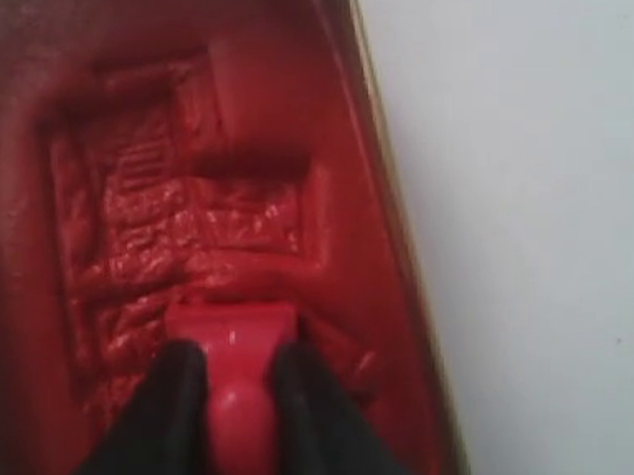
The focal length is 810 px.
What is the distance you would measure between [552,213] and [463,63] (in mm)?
33

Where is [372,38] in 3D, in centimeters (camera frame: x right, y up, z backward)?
(1.0, 3.8, -15.6)

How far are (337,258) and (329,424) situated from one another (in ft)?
0.14

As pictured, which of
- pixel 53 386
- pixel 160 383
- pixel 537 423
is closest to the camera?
pixel 160 383

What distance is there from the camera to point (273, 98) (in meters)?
0.13

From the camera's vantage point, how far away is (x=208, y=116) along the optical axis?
0.429 ft

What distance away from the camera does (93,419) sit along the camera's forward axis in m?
0.12

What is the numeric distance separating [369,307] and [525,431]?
0.04m

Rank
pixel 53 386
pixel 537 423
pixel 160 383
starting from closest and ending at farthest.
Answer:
pixel 160 383 < pixel 53 386 < pixel 537 423

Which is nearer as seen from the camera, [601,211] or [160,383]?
[160,383]

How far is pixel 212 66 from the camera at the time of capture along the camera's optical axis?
0.13 metres

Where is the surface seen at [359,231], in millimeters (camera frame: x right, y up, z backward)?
(7, 1, -136)

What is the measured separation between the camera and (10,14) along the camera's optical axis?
12.7 centimetres

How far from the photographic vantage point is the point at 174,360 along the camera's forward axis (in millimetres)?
108

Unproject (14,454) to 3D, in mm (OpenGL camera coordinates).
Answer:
(-47, -34, -124)

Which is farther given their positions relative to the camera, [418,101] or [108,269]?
[418,101]

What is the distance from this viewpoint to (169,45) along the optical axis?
0.13 metres

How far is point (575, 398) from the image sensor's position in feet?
0.51

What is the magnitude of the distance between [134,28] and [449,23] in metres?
0.06

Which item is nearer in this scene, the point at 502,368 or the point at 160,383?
the point at 160,383

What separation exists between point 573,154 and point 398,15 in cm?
4.2

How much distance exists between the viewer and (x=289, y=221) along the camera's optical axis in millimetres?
131
